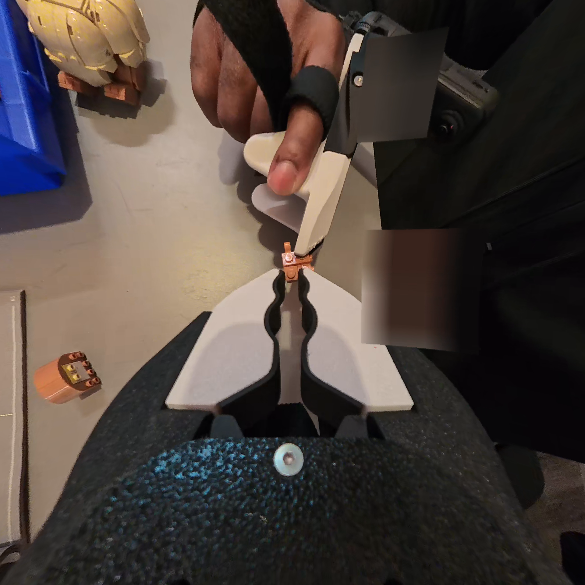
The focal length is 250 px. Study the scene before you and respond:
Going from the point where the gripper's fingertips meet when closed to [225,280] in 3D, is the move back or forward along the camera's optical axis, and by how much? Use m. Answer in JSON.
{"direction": "forward", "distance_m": 0.086}

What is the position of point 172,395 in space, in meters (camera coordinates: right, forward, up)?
(-0.032, 0.065, -0.027)

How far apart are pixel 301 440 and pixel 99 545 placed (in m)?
0.036

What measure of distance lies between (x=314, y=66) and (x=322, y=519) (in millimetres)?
173

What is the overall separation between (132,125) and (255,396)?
0.278 m

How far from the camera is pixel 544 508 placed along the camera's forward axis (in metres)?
1.111

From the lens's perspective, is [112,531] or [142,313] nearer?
[112,531]

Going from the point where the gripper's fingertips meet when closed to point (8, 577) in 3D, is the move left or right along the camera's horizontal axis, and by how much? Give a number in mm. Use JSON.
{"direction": "left", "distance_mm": 45}

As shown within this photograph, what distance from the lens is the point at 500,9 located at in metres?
0.221

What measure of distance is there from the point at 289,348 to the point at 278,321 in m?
0.131

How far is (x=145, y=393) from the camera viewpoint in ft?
0.214

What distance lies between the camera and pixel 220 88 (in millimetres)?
143

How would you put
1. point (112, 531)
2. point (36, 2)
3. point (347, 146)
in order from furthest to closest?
point (36, 2) > point (347, 146) > point (112, 531)

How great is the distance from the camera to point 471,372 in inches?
9.48

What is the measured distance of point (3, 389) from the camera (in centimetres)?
18.7

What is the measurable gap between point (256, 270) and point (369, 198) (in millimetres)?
145

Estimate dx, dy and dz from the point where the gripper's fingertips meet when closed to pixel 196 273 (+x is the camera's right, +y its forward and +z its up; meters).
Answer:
(-0.087, 0.082, 0.007)

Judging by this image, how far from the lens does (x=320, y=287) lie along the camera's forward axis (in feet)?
0.358

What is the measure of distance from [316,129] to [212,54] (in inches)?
3.17

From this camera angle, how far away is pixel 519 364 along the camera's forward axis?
0.668 feet

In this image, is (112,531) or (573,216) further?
(573,216)

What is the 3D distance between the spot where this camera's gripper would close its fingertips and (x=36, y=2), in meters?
0.245

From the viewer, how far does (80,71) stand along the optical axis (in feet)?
0.615

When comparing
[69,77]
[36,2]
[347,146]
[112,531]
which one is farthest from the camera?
[69,77]

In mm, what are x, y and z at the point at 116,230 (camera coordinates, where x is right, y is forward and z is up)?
(-155, 215, 54)

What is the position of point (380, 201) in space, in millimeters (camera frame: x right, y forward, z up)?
(102, 283, 105)

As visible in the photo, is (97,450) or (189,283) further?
(189,283)
